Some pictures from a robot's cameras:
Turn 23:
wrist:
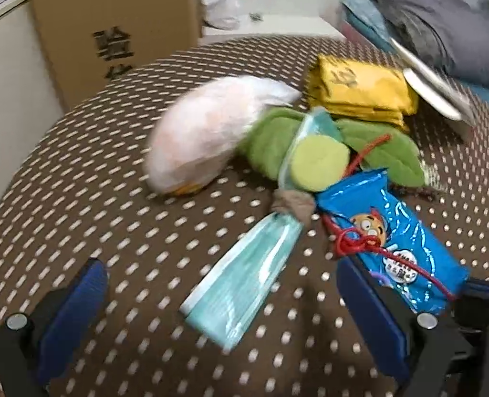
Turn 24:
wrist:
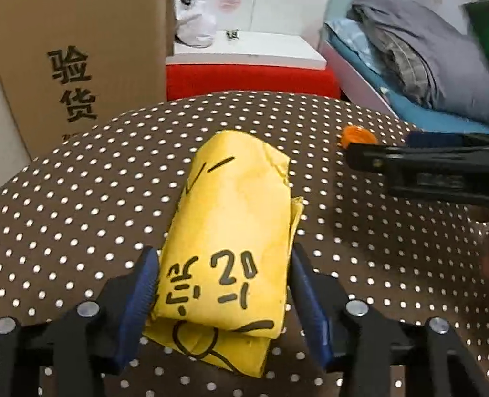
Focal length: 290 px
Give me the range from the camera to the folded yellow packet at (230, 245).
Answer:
~0.104m
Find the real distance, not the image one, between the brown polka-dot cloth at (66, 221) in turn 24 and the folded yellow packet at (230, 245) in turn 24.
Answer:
~0.108m
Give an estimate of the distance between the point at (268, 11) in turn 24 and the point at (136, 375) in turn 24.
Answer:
~1.435m
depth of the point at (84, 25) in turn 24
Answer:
~0.485m
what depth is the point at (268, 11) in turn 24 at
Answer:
~1.167m
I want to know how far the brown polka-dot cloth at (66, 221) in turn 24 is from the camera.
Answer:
~0.148m
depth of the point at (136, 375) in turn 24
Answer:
~0.106m
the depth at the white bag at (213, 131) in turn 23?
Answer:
~0.143m
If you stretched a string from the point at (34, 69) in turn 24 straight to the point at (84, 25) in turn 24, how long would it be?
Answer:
~0.179m
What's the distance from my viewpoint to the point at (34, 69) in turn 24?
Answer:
~0.524m
